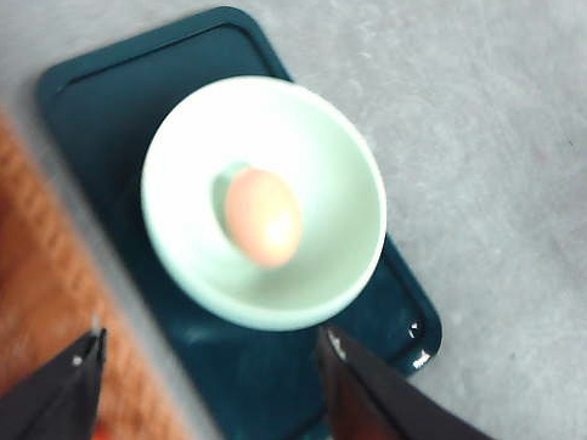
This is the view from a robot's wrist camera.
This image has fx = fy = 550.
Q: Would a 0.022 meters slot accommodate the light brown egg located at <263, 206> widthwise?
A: No.
